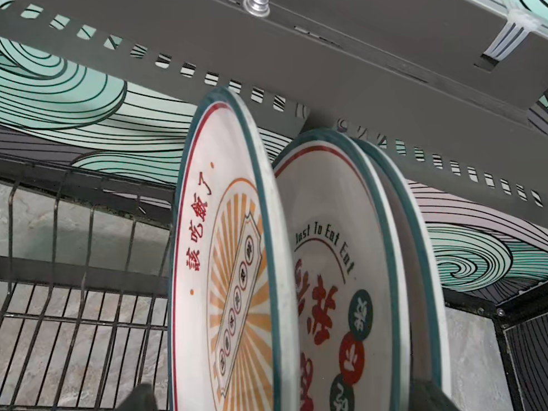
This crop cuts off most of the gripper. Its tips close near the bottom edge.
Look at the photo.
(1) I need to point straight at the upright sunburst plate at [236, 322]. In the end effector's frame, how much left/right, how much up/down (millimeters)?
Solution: It's 19 mm left and 37 mm down in the gripper's frame.
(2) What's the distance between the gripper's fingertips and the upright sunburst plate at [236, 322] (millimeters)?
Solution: The gap is 75 mm.
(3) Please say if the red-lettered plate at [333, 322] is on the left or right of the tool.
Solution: For the red-lettered plate at [333, 322], it's right.
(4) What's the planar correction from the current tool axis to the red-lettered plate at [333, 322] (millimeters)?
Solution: The alignment correction needed for the red-lettered plate at [333, 322] in gripper coordinates is 22 mm right and 25 mm down.
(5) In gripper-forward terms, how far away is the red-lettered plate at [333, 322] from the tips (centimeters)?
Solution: About 5.1 cm.
